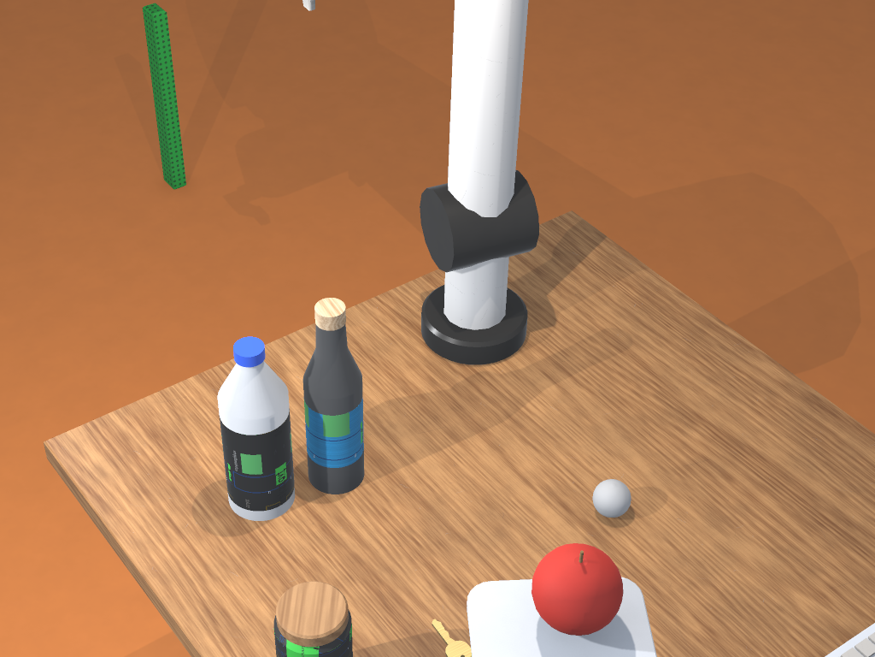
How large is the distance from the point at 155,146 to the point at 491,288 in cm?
172.5

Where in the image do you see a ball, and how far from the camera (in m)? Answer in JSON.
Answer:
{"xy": [612, 498], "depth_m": 1.464}

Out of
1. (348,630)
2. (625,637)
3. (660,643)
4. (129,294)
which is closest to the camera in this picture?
(625,637)

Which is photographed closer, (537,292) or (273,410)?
(273,410)

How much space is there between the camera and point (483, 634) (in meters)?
1.03

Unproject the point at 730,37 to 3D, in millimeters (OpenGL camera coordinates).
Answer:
(739, 734, -3601)

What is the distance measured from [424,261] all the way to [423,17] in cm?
102.0

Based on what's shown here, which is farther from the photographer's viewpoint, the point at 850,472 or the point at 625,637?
the point at 850,472

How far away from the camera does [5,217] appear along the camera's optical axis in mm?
2955

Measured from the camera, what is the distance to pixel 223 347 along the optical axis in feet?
8.72

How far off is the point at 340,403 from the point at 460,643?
0.862 ft

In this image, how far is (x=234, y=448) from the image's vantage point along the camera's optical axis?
1.42m

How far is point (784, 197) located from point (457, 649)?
1.95 meters

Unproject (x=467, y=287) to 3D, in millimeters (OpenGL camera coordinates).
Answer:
(35, 46, -1625)

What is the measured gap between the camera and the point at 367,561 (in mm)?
1438

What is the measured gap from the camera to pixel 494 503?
1502mm

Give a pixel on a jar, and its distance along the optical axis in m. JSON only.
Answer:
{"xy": [313, 622], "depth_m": 1.229}

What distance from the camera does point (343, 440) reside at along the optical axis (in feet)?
4.79

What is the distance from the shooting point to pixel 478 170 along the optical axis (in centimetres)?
151.9
